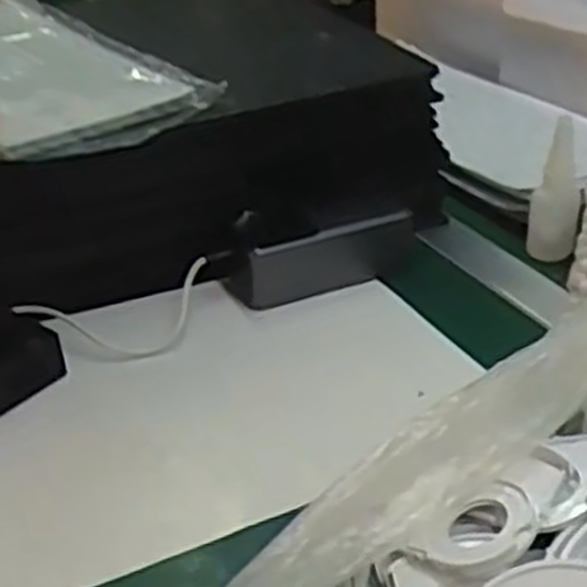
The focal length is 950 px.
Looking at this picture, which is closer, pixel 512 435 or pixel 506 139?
pixel 512 435

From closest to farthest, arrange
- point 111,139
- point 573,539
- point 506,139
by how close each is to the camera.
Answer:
point 573,539, point 111,139, point 506,139

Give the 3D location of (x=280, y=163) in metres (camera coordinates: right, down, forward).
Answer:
(-0.010, -0.096, 0.703)

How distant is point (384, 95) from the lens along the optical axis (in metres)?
0.711

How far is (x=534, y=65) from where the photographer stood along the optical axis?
0.932 m

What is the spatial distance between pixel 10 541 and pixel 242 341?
0.206m

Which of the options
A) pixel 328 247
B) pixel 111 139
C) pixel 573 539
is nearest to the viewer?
pixel 573 539

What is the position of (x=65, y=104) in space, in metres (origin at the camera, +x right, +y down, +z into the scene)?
(-0.151, -0.125, 0.627)

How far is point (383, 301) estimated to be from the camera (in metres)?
0.690

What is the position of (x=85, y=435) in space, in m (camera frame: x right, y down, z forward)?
(-0.132, 0.090, 0.594)

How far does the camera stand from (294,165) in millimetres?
712

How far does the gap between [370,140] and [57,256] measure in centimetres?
25.2

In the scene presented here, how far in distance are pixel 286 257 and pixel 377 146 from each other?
0.429ft

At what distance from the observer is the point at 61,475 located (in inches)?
22.83

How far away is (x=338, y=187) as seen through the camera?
0.734 metres

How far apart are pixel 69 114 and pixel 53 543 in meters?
0.274

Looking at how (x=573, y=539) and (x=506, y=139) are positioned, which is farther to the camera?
(x=506, y=139)

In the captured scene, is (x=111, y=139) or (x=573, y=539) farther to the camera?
(x=111, y=139)

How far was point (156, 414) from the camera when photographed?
61.0 centimetres

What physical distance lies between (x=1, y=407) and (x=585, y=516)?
1.138ft

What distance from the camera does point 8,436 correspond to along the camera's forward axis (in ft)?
1.902

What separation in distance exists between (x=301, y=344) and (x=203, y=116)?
173 mm

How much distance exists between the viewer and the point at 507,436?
0.459m
